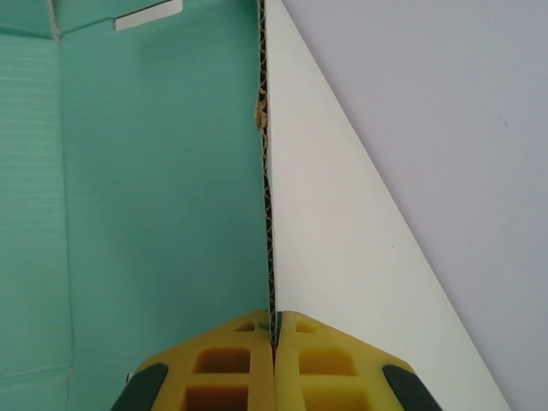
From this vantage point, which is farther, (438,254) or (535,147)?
(438,254)

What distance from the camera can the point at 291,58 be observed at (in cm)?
47.2

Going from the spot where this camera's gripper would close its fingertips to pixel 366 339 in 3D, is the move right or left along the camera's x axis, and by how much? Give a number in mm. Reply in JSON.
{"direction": "right", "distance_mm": 93}

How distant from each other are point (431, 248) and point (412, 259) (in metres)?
0.047

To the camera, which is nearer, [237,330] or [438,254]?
[237,330]

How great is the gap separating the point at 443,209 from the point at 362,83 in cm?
21.7

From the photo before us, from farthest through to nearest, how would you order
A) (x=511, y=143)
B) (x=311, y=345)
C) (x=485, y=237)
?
(x=485, y=237), (x=511, y=143), (x=311, y=345)

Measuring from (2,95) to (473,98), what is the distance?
0.464 m

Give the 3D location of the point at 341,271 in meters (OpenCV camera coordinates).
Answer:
(0.070, 0.072, 0.362)

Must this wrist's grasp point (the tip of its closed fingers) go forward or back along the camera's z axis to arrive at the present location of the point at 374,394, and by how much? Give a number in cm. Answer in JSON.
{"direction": "back", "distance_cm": 3.5}

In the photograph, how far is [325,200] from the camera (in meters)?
0.393

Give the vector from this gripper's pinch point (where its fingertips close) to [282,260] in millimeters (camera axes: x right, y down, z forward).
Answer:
(5, 16, 217)

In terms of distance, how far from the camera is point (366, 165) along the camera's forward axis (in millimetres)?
500

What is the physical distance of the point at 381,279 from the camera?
0.409 meters

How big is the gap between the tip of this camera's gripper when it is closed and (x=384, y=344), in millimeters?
319

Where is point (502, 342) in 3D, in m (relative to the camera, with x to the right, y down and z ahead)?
(0.334, 0.203, 0.488)

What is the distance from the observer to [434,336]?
1.454 ft

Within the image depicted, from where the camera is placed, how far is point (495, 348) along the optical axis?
49.7 centimetres

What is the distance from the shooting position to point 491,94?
40.2 cm

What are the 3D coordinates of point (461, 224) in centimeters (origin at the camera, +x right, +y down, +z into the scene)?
(26.3, 2.8, 47.0)

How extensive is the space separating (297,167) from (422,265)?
0.262 meters

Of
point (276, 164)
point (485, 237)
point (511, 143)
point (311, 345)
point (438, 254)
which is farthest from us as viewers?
point (438, 254)

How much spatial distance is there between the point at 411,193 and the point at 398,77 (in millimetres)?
168

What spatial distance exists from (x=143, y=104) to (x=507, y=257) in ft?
1.627

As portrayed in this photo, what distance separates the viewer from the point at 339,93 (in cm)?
51.7

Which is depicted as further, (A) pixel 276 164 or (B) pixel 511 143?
(B) pixel 511 143

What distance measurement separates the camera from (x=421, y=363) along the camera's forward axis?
0.398m
